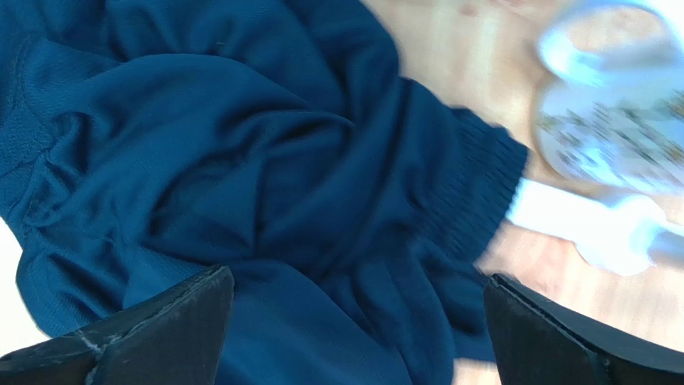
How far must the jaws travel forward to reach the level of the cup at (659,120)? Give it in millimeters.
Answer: 91mm.
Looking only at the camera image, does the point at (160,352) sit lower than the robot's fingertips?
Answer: Yes.
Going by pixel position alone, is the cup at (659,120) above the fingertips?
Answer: Yes.
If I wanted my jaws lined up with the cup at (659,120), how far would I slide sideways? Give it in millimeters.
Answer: Right by 146mm.
